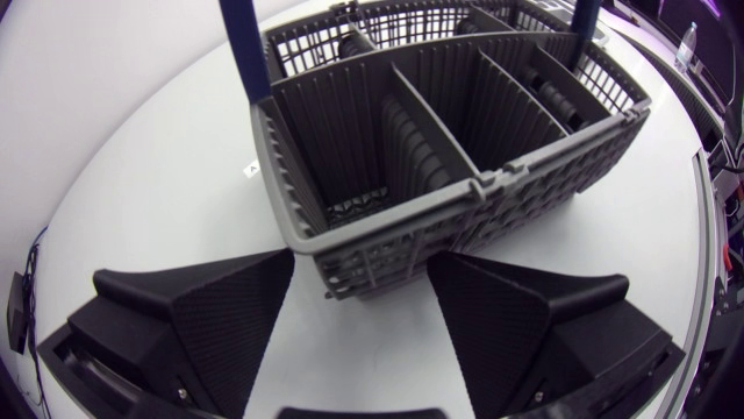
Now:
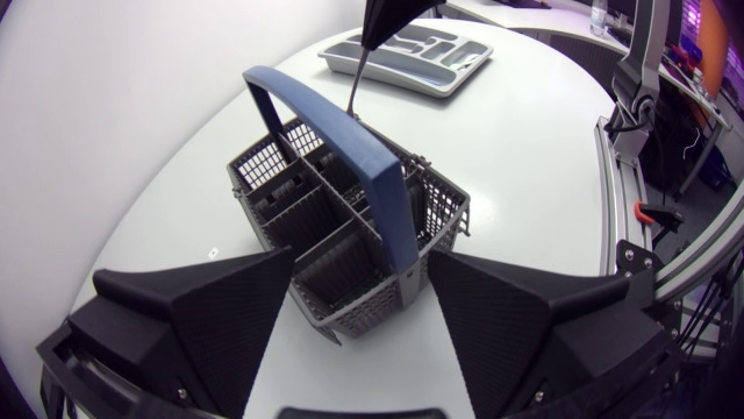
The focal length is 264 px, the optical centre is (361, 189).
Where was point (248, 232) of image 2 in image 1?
hidden
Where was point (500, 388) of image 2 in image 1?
on the gripper
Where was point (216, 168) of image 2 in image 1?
hidden
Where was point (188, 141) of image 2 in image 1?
hidden
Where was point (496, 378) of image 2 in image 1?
on the gripper
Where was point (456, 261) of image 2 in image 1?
on the gripper
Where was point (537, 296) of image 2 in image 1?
on the gripper
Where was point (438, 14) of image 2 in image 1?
out of view
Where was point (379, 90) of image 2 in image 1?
hidden
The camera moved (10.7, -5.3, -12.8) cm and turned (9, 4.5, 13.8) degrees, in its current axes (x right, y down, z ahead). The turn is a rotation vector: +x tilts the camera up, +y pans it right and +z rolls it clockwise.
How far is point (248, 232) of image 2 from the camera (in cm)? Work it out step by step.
In image 1: hidden, so can't triangulate
Depth by eye ≈ 36.3 cm
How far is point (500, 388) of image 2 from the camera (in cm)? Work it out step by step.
In image 1: it moves with the camera, so can't triangulate
Depth by eye ≈ 4.8 cm
